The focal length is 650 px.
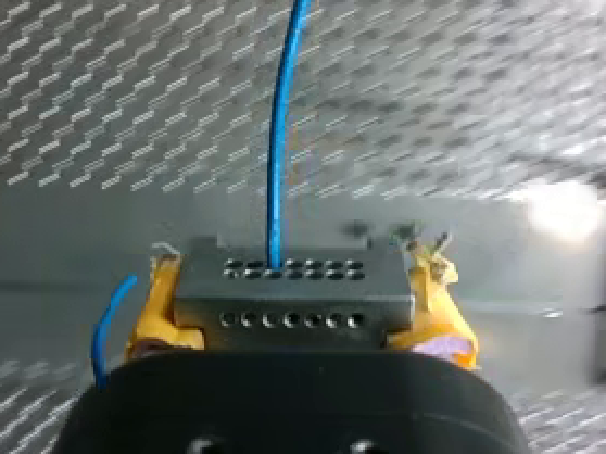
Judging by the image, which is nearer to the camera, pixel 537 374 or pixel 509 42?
pixel 509 42

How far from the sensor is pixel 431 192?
1.336ft

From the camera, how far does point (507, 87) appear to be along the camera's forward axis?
397mm

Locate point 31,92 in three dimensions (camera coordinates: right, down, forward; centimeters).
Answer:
(-16.9, -8.4, 40.6)

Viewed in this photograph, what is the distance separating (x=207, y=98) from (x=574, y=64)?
0.221m

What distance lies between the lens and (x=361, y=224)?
41.1 cm

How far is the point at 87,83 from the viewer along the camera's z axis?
404 mm

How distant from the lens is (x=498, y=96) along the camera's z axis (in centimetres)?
39.8

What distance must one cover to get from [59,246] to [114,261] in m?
0.036

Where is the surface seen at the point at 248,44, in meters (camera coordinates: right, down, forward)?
(-0.033, -0.111, 0.398)

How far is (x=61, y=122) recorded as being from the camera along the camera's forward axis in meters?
0.408

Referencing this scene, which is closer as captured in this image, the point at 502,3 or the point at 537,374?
the point at 502,3

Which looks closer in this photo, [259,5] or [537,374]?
[259,5]

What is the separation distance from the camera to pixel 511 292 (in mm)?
414

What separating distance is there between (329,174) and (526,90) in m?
0.128

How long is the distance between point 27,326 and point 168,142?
0.509 feet

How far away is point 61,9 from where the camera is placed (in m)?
0.398
